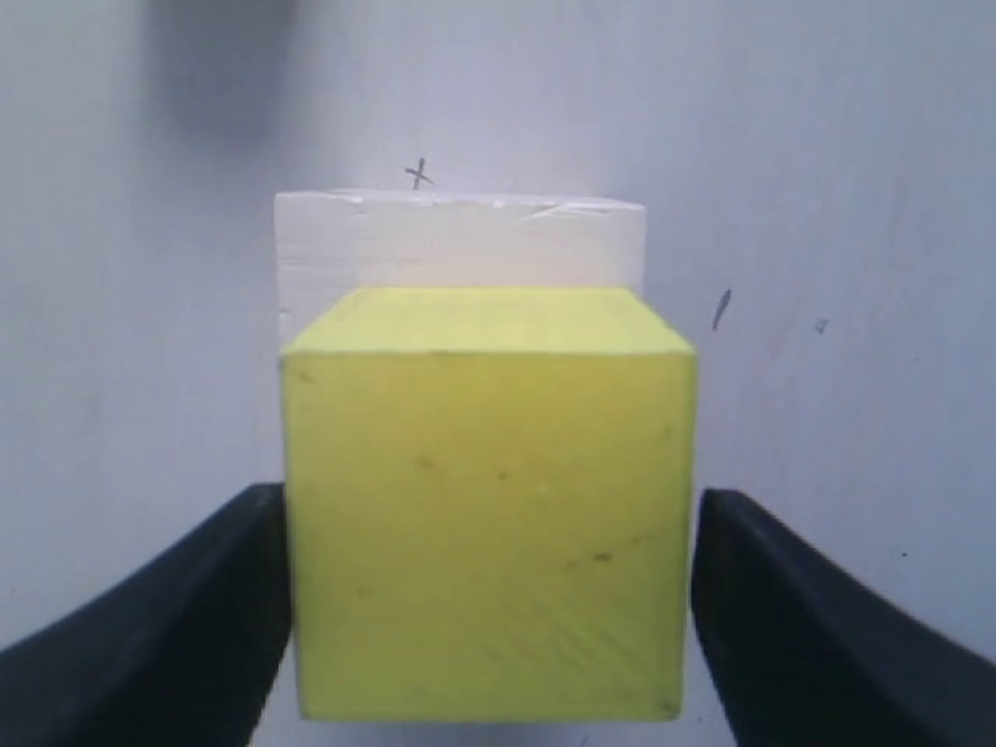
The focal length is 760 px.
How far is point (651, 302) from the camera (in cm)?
24.8
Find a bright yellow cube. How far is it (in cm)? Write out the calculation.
Pixel: (489, 439)
Endpoints: (290, 505), (688, 505)
Size in the image = 688 - 290 = 398 px
Physical size: about 5.7 cm
Distance from the camera = focal length * physical size / size in the image = 760 * 5.7 / 398 = 10.9 cm
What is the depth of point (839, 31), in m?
0.231
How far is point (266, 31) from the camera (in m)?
0.234
